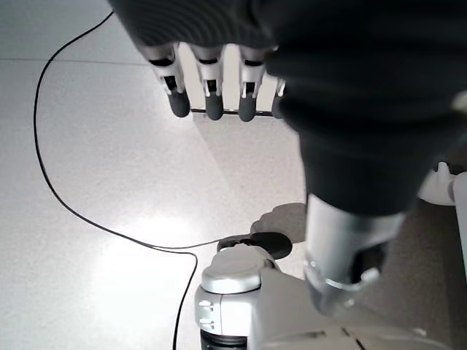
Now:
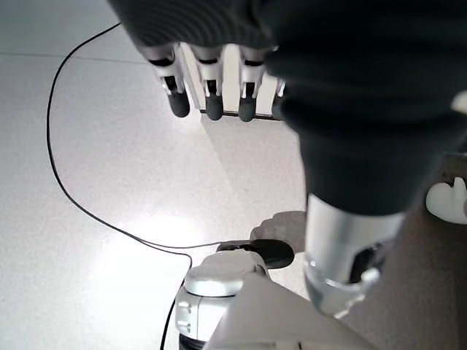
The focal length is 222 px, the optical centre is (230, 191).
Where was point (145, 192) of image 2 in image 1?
[142, 194]
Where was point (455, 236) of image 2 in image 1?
[441, 217]
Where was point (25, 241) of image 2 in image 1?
[23, 252]
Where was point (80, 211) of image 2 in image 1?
[77, 217]
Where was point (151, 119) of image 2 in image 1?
[142, 121]
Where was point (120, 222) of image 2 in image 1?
[118, 226]
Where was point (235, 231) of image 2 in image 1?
[234, 227]
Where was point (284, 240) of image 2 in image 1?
[281, 232]
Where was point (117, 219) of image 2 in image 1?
[115, 224]
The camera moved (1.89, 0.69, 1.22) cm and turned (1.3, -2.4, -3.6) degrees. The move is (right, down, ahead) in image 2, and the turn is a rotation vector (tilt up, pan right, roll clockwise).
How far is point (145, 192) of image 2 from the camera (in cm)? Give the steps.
Same point in image 1: (142, 194)
Lens distortion: small
Corrected for the turn = (142, 194) rotated by (-1.3, 2.4, 3.6) degrees = (152, 194)
Shift in x = 152 - 145 = 7 px, too small to triangulate
Depth ~ 66.9 cm
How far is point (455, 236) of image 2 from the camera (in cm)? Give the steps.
Same point in image 1: (441, 217)
Lens distortion: small
Corrected for the turn = (441, 217) rotated by (-1.3, 2.4, 3.6) degrees = (458, 237)
Shift in x = 458 - 455 = 3 px, too small to triangulate
Depth ~ 57.1 cm
